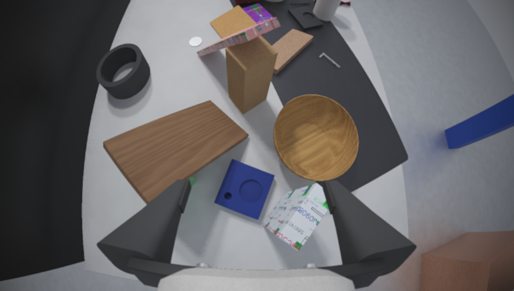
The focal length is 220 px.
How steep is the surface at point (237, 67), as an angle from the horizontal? 89 degrees
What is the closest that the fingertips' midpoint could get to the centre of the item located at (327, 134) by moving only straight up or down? 5 inches
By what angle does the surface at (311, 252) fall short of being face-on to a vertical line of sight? 0 degrees
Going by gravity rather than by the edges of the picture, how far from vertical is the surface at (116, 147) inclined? 51 degrees
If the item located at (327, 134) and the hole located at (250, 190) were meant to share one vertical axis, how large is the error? 5 inches
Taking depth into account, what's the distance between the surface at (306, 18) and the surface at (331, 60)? 5 inches
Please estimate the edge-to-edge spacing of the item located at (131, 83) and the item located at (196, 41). 4 inches
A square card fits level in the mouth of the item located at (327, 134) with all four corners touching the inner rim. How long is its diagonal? 5 inches
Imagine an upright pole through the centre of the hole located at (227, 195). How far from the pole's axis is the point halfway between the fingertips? 1 inch
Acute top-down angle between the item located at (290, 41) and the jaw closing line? 50 degrees
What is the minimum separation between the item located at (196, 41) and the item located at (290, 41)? 5 inches
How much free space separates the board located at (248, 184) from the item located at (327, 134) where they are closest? 1 inch
